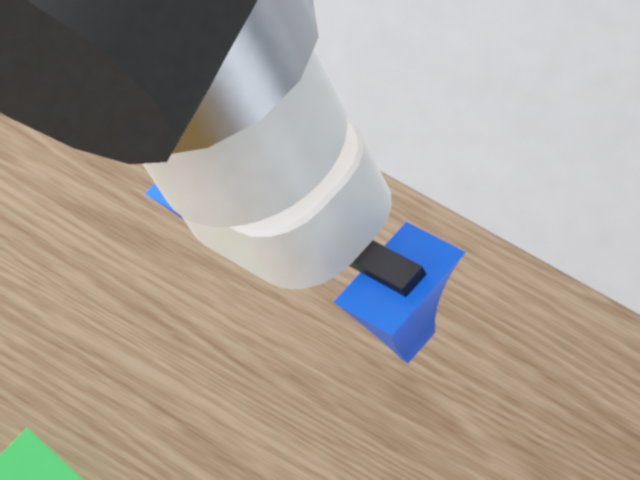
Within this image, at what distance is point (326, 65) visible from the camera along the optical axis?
1.93m

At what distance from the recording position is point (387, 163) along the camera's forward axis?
1.89m

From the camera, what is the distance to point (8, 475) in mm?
906

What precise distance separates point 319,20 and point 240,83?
4.629 feet

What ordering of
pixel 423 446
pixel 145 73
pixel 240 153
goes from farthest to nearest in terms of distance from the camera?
pixel 423 446
pixel 240 153
pixel 145 73

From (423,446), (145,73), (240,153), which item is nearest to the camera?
(145,73)

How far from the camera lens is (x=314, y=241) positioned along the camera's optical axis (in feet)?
1.98

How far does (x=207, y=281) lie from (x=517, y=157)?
0.96 meters

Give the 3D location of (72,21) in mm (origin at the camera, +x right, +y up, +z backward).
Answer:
(-67, 59, -473)

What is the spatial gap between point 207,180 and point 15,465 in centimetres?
37.2

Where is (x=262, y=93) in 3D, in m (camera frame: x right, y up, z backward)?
(-0.018, 0.046, -0.555)

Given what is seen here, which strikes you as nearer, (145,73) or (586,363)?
(145,73)

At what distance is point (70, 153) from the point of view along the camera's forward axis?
1005mm

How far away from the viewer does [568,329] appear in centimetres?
97.2

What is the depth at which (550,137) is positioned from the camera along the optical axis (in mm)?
1900

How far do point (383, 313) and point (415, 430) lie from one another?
35.3cm

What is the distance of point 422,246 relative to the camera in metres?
0.62

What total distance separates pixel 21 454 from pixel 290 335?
6.37 inches

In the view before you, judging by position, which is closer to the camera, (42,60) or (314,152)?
(42,60)

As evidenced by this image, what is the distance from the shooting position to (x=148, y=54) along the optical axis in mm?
488

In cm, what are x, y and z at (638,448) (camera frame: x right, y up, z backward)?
(17.2, -11.3, -95.0)
